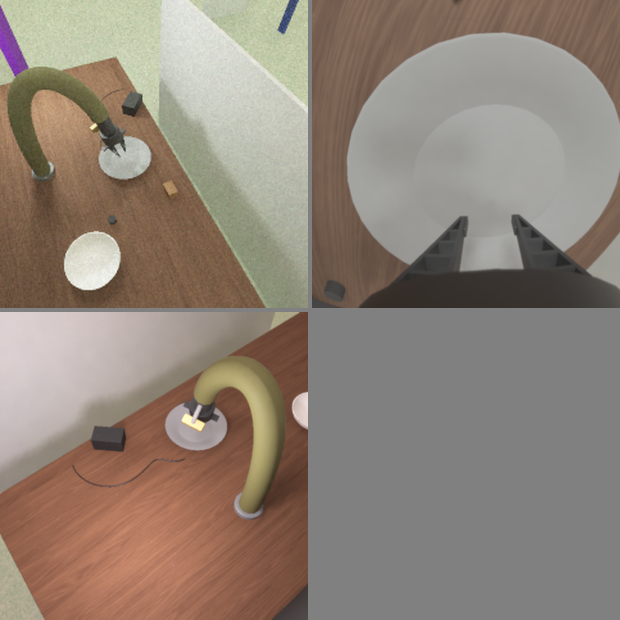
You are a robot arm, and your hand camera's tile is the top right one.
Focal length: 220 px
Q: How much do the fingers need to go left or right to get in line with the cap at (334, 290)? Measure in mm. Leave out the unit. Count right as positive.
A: -207
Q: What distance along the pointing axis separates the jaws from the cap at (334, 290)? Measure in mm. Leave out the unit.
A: 47
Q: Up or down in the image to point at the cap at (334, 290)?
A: down
